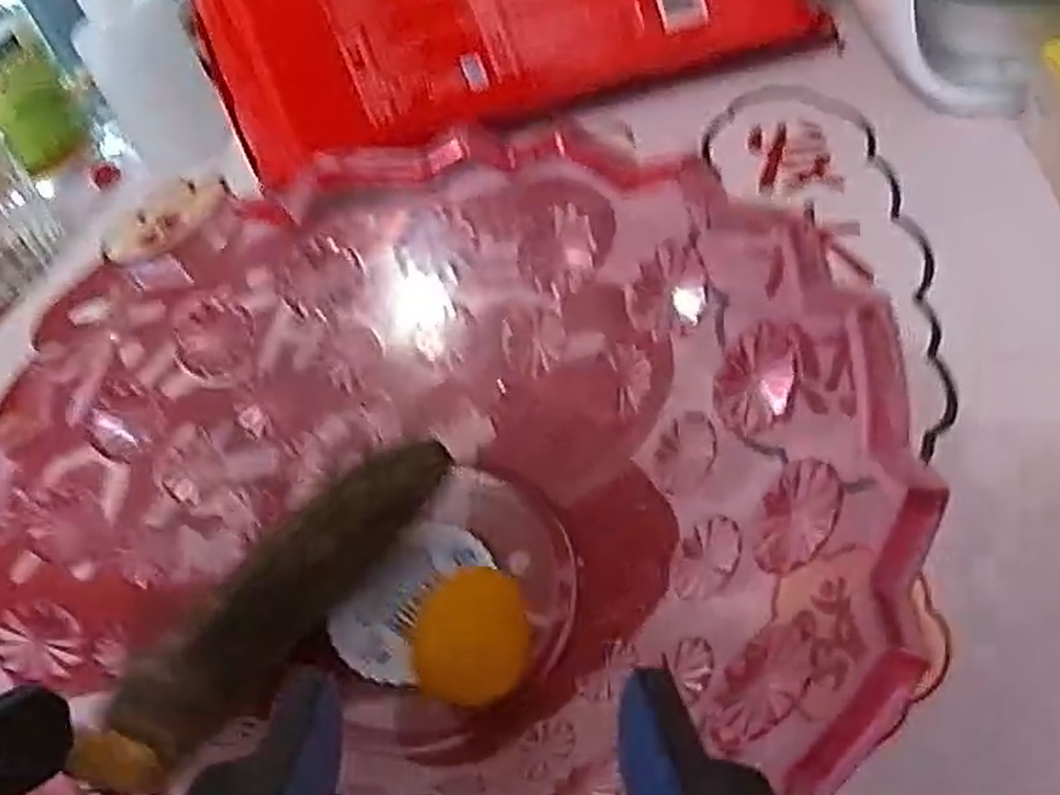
Measured side to side, is the small orange @ (470, 631) larger than 0.063 m?
[A] Yes
[B] No
[B] No
Let me check the distance from the pink bowl @ (652, 368) to the small orange @ (470, 631).
[A] 0.097 m
[B] 0.218 m
[C] 0.145 m
[D] 0.327 m
[A] 0.097 m
For this image, determine the depth of the pink bowl @ (652, 368).
[A] 0.252 m
[B] 0.124 m
[C] 0.030 m
[D] 0.061 m
[A] 0.252 m
